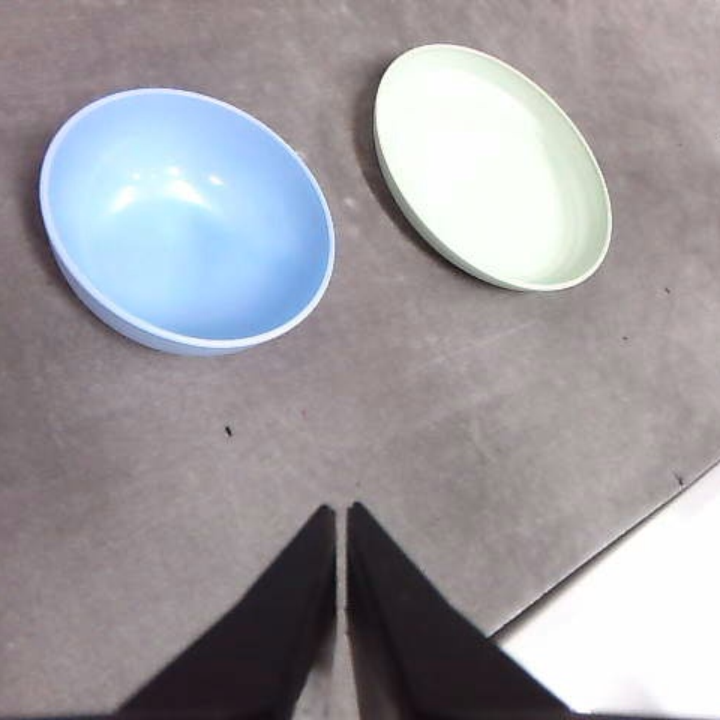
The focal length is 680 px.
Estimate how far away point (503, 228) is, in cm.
48.7
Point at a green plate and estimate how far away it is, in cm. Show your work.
Pixel: (489, 168)
Opposite edges: (389, 68), (592, 272)
Apparent size = √((592 − 389)² + (272 − 68)²) = 288 px
Real size ≈ 19.9 cm
Distance = focal length × real size / apparent size = 680 × 19.9 / 288 = 47.0 cm
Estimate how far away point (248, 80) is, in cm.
43.6
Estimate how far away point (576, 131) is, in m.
0.53
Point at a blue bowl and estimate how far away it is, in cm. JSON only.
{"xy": [189, 221], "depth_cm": 36.2}
